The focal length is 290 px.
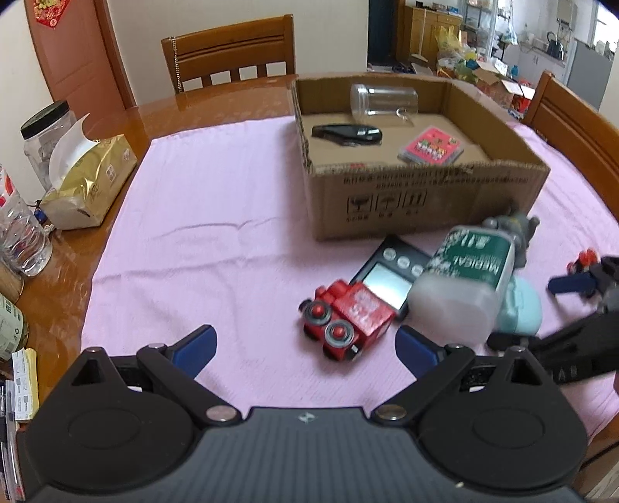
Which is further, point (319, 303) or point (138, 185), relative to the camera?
point (138, 185)

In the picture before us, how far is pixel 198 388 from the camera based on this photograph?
0.227ft

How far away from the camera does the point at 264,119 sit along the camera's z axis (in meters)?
0.405

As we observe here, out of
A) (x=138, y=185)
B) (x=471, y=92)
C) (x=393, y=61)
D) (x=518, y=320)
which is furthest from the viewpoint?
(x=393, y=61)

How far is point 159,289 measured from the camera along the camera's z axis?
233mm

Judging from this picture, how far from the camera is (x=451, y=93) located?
0.354 m

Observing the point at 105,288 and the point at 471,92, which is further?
the point at 471,92

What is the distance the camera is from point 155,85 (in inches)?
65.50

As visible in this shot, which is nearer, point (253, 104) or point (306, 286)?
point (306, 286)

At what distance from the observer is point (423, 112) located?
39.7 centimetres

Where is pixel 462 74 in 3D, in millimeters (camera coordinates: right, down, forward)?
(1844, -2199, 2505)

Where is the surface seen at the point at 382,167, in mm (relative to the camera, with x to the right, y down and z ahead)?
(56, -67, 197)

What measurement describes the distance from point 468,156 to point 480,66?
326.3 cm

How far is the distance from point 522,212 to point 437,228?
0.309 ft

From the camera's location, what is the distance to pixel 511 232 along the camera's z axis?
20.6 centimetres

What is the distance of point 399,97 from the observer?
34.1 centimetres

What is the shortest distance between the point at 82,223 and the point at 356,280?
0.333 meters

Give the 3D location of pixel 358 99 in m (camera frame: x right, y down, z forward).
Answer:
(0.071, -0.216, 0.339)

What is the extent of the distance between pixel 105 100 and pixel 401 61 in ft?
11.448

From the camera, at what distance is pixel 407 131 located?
13.91 inches

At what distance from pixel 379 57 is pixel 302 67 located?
213.2 cm

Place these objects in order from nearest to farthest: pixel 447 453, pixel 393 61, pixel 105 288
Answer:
1. pixel 447 453
2. pixel 105 288
3. pixel 393 61

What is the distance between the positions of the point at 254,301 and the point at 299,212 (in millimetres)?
103
